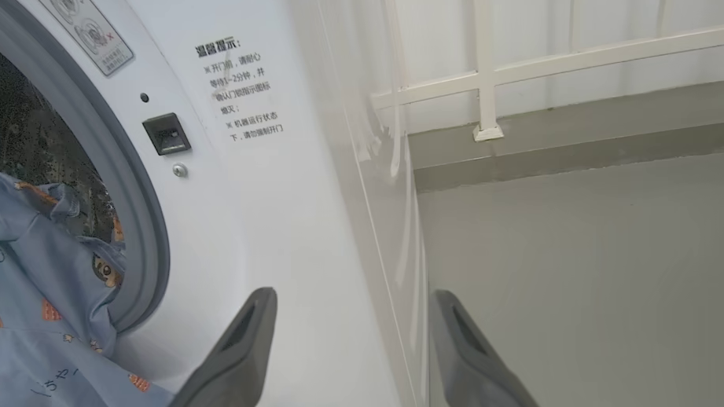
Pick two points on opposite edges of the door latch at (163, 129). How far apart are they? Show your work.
Actual span ≈ 1.9 cm
Endpoints: (158, 116), (174, 153)
Span in the image = √((174 − 158)² + (153 − 116)²) = 40 px
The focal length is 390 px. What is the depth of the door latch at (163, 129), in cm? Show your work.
Distance from the camera = focal length × actual span / span in the image = 390 × 1.9 / 40 = 18.5 cm
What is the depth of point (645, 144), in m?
0.691
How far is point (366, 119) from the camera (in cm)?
24.2
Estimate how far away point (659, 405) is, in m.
0.403
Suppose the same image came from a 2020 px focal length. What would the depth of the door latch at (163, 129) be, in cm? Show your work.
Distance from the camera = focal length × actual span / span in the image = 2020 × 1.9 / 40 = 96.0 cm
